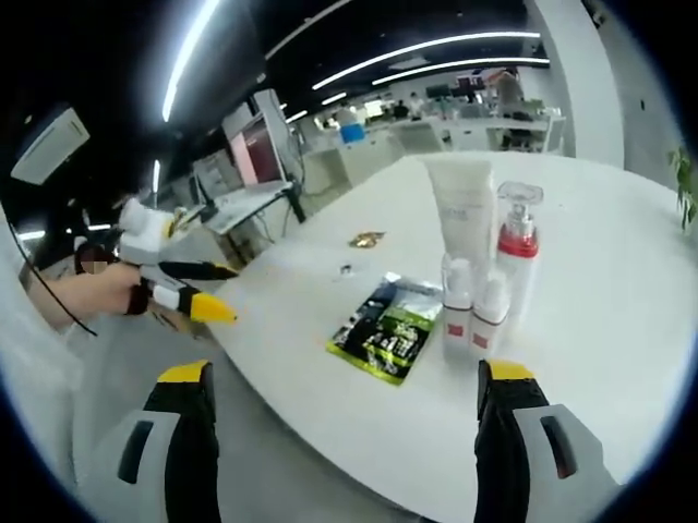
Prompt: How much distance separates the camera from the red collar located at 518,242? Roughly is fine. Tell me briefly.
Response: It's about 14 cm away.

Prompt: The tall white squeeze tube located at 461,213 or the spot at 516,111: which one is farther away from the camera? Tell me briefly.
Response: Looks like the spot at 516,111.

Prompt: Between the tall white squeeze tube located at 461,213 and the red collar located at 518,242, how far is it? Roughly is fine. Tell me briefly.
Response: Best guess: 6 cm.

Prompt: Which one is farther, camera-wise: the spot at 423,447 or the spot at 360,72? Tell me briefly.
Response: The spot at 360,72 is the farther one.

Prompt: ok so the spot at 416,163 and the spot at 215,335, which one is further away from the camera in this shot
Tell me briefly.
Response: The spot at 416,163.

